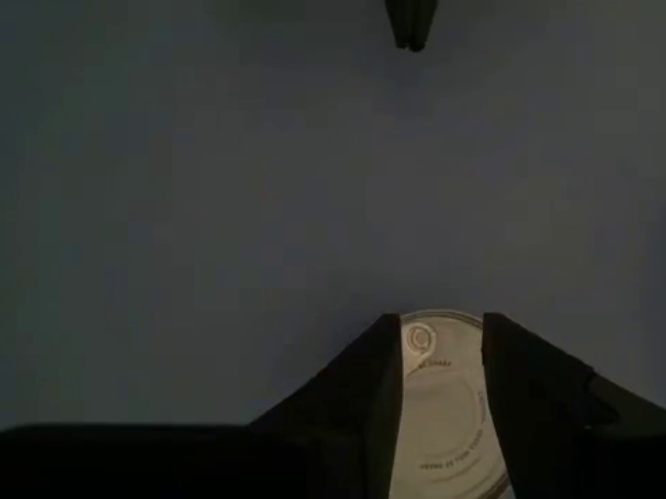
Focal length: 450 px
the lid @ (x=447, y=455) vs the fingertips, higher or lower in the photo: lower
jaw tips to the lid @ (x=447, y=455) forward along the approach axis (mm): 46
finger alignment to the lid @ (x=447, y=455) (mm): right: 10; down: 85
